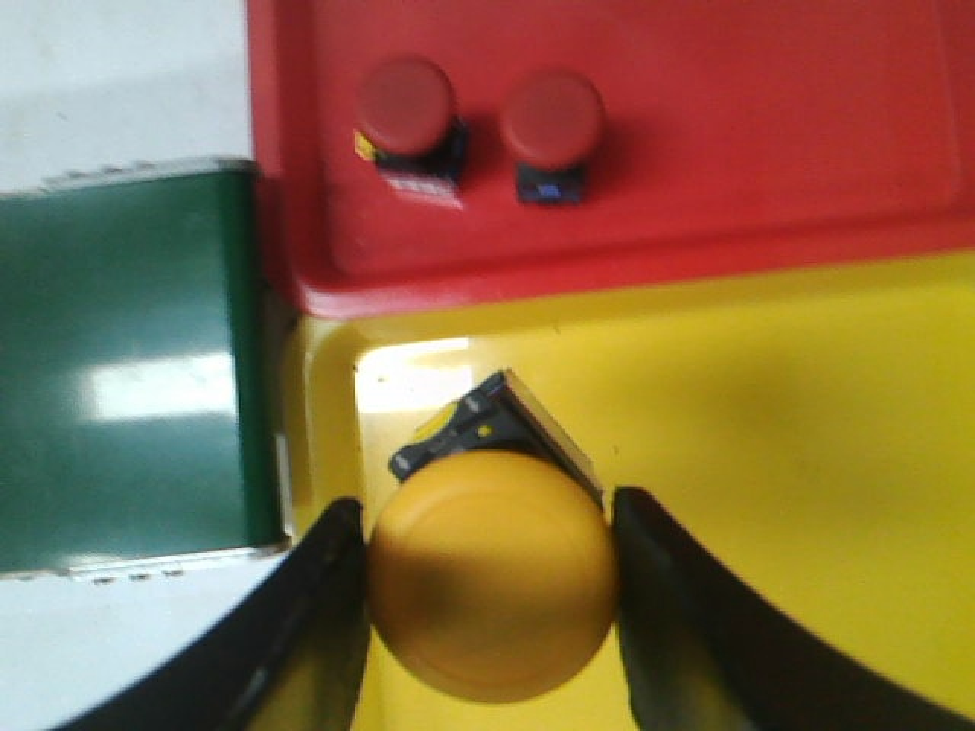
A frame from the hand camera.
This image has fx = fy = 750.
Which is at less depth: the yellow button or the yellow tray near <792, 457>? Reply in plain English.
The yellow button.

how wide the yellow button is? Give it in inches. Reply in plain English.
Around 1.1 inches, I'd say.

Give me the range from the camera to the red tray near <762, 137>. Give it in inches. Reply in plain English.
The red tray near <762, 137> sits about 13.3 inches away.

